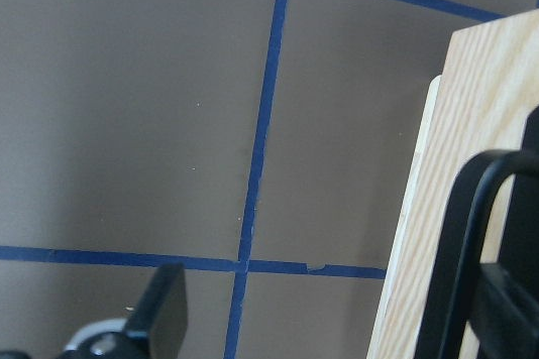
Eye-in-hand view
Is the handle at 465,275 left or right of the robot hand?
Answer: The side of the gripper that the handle at 465,275 is on is the right.
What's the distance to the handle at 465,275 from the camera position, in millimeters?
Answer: From where the picture was taken, the handle at 465,275 is about 137 mm away.
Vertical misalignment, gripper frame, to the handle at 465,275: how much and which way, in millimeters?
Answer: In tool coordinates, the vertical delta from the gripper's pointing axis to the handle at 465,275 is 10 mm up.
